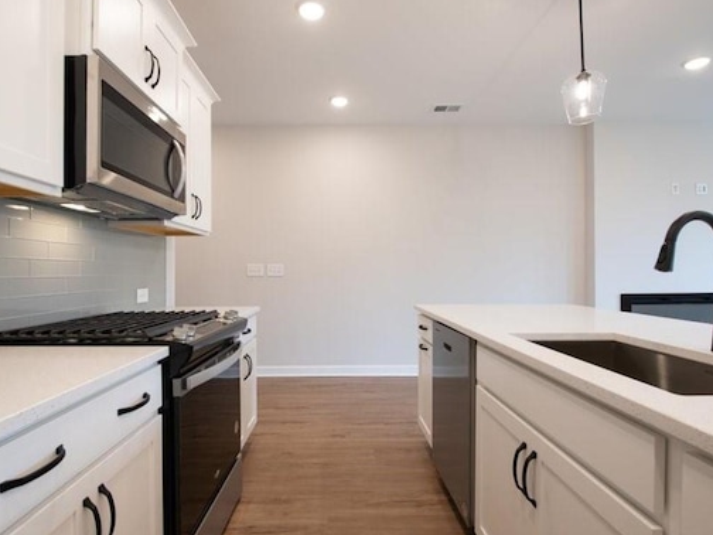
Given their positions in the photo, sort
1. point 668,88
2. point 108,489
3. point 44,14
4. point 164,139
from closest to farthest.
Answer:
point 108,489, point 44,14, point 164,139, point 668,88

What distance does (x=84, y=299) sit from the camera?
5.56ft

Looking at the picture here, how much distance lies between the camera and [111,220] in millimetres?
1832

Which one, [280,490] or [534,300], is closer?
[280,490]

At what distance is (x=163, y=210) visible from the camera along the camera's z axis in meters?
1.67

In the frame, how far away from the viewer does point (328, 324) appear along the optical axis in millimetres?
4208

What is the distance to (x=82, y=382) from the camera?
2.58 feet

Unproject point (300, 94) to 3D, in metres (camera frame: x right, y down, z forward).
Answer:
(-0.50, -1.52, 3.46)

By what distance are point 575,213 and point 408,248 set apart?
1.86 m

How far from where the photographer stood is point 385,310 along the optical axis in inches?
167

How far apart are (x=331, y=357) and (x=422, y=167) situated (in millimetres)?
2248

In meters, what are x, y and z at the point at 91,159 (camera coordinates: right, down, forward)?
(-0.81, -0.33, 1.16)

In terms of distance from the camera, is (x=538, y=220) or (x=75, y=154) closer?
(x=75, y=154)

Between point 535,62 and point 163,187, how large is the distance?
113 inches

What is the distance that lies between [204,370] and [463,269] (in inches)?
135

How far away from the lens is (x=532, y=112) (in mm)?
4029

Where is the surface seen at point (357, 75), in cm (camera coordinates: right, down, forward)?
(0, -152, 316)

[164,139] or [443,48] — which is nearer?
[164,139]

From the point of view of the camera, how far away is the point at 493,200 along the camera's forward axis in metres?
4.37

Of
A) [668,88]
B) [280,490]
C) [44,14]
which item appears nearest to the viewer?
[44,14]

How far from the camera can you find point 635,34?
2781 mm

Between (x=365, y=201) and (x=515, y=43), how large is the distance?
1.94 m

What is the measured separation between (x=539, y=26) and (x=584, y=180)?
7.62 ft
